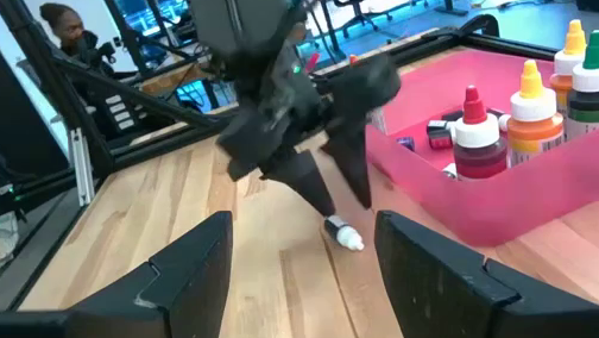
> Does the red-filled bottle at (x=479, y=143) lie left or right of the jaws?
right
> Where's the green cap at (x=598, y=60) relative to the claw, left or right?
right
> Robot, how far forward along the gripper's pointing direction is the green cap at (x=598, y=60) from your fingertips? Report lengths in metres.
0.185 metres
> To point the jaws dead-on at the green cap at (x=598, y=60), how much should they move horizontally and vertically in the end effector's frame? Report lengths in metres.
right 0.216 metres, up 0.032 metres
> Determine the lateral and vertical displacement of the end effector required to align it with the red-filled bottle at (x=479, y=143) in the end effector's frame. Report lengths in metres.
right 0.133 metres, down 0.023 metres
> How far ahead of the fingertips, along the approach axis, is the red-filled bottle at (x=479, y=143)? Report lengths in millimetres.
166 millimetres
